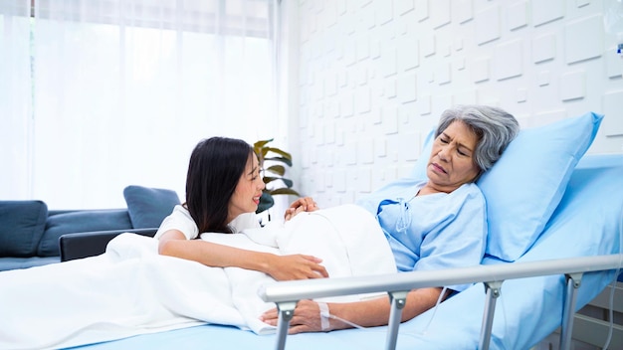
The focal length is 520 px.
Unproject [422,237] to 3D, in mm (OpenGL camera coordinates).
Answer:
(344, -193, -1623)

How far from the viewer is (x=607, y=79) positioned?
1843mm

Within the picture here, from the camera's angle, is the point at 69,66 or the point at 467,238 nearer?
the point at 467,238

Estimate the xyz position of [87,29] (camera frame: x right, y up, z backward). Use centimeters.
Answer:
(-181, 117, -422)

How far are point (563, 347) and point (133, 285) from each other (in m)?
1.04

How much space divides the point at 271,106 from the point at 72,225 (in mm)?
1979

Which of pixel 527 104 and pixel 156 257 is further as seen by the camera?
pixel 527 104

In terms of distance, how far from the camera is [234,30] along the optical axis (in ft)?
15.1

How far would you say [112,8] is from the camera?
14.0ft

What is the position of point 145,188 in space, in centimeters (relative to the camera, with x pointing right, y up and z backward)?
(-119, -10, -378)

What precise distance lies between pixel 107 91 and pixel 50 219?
1.19 m

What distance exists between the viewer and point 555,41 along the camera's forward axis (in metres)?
2.04

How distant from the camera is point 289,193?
4.27 metres

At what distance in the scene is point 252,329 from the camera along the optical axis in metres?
1.21

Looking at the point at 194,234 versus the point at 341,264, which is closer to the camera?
the point at 341,264

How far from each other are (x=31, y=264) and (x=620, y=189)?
3007 mm

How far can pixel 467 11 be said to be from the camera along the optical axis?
2510 mm

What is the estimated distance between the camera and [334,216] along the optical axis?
1.54 m

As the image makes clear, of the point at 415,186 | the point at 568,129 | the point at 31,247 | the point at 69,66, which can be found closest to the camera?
the point at 568,129

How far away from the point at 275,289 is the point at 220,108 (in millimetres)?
3855

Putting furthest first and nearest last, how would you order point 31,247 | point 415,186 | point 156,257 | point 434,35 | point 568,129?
point 31,247 > point 434,35 > point 415,186 > point 568,129 > point 156,257

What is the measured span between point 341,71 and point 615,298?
2.52m

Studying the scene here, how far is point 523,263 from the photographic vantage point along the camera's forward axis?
108 cm
